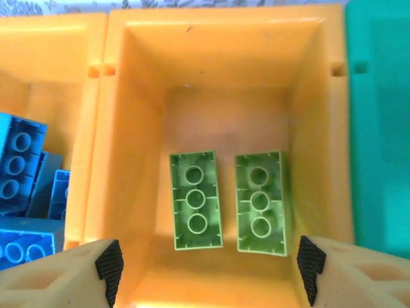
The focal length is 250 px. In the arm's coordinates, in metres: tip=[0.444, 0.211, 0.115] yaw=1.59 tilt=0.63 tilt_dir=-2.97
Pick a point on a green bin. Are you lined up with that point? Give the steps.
Green bin: at (378, 128)
Going straight down, the gripper lands at: (221, 227)
Error right in the image ≈ 0.074 m
Error up in the image ≈ 0.048 m
Image right, in the arm's axes = (cos(yaw), sin(yaw)) = (cos(1.59), sin(1.59)) = (-0.019, 1.000)
Image up, in the arm's axes = (-sin(yaw), cos(yaw)) = (-1.000, -0.019)
Move = error right × image right + error up × image up = 0.074 × (-0.019, 1.000) + 0.048 × (-1.000, -0.019) = (-0.049, 0.073) m
Target = tip + move = (0.444, 0.211) + (-0.049, 0.073) = (0.395, 0.284) m
Length of the move = √((-0.049)² + 0.073²) = 0.088 m
Lined up (within 0.02 m)? 0.088 ≥ 0.02, so no
